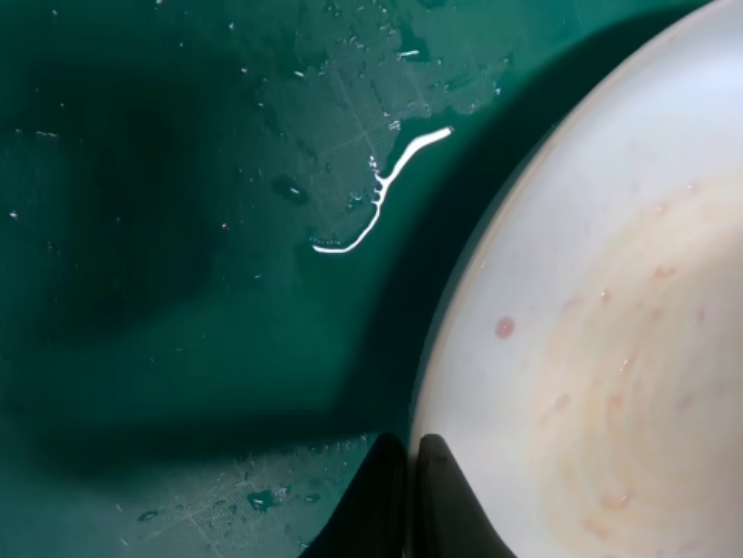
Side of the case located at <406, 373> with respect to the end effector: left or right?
The camera can't see the case from here.
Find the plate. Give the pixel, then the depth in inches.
<655, 310>, 4.6 in
